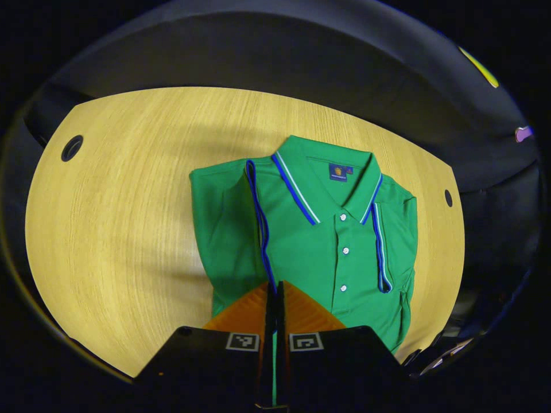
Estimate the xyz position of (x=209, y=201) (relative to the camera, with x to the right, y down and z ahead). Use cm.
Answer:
(-6.9, -0.6, 18.4)

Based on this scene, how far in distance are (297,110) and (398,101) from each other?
19.1 cm

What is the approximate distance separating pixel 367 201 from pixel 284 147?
0.452 ft

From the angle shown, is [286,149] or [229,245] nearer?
[229,245]

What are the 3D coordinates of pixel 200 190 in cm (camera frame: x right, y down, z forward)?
(-8.0, -1.9, 18.3)

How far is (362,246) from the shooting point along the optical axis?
213mm

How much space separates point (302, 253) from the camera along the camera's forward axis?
0.194 m

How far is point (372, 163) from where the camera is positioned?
0.814ft

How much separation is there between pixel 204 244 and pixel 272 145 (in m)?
0.159

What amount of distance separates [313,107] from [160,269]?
348 millimetres

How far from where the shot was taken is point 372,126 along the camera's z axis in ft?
0.998

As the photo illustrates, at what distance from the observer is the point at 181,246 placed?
0.548ft

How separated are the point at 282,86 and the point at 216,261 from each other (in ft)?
0.990

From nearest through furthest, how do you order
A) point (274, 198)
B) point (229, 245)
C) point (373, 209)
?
point (229, 245), point (274, 198), point (373, 209)

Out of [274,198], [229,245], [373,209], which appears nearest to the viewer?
[229,245]

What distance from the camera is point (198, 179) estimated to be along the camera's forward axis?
187 mm

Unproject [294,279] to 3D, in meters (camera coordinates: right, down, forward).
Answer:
(0.021, 0.089, 0.184)

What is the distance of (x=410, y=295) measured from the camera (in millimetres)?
203

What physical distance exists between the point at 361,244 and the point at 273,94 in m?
0.299

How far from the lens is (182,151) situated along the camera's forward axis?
19.6 cm

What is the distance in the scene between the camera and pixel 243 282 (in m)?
0.164

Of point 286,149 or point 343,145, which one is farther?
point 343,145

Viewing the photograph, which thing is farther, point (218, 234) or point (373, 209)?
point (373, 209)
